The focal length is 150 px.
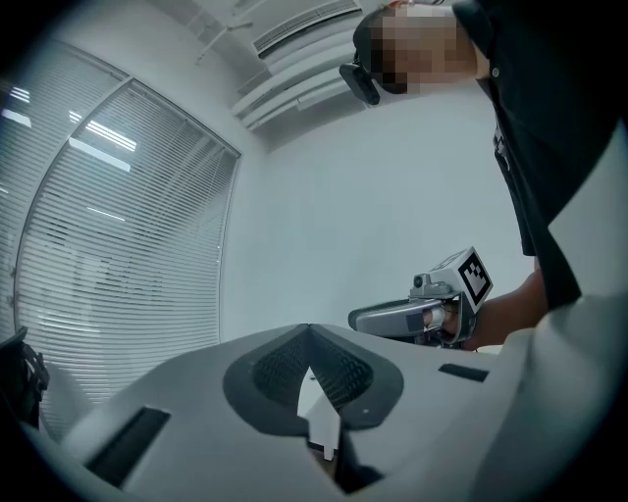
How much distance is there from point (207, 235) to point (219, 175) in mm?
471

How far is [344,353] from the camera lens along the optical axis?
66mm

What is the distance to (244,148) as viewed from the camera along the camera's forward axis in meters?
1.129

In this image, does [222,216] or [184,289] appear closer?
[184,289]

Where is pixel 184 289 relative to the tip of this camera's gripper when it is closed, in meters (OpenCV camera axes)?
(-0.734, 0.169, 0.548)

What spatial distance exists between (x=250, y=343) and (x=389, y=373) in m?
0.071

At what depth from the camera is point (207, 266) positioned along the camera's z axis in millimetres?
815

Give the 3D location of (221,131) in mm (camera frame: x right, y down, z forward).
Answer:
(-758, -961, 890)

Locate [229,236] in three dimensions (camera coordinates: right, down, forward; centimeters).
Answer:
(-61.7, -9.6, 97.8)

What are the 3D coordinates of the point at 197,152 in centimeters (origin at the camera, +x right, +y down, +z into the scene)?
(-81.2, -67.9, 75.6)

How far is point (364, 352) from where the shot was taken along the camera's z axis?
0.205ft

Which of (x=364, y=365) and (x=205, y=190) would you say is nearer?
(x=364, y=365)

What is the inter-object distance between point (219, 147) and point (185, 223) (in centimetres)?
67.9

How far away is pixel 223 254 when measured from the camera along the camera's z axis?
92.1 centimetres

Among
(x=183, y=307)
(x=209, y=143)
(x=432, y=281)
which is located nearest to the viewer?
(x=432, y=281)

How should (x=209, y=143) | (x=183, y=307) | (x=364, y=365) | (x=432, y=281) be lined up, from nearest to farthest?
(x=364, y=365)
(x=432, y=281)
(x=183, y=307)
(x=209, y=143)

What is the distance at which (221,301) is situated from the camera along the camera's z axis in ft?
2.810

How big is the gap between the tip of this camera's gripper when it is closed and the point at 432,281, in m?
0.173

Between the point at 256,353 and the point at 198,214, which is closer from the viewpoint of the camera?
the point at 256,353

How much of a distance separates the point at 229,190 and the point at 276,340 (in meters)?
1.234

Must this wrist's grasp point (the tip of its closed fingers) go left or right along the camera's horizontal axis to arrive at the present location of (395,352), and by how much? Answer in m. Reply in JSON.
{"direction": "right", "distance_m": 0.032}

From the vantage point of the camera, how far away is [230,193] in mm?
1005

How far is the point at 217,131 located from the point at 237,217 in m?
0.734

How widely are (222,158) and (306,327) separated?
1.352 meters

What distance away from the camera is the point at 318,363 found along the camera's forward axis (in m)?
0.088

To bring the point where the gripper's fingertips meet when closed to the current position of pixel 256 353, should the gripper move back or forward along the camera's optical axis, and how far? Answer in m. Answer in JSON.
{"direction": "back", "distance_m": 0.048}

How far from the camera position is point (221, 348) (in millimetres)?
62
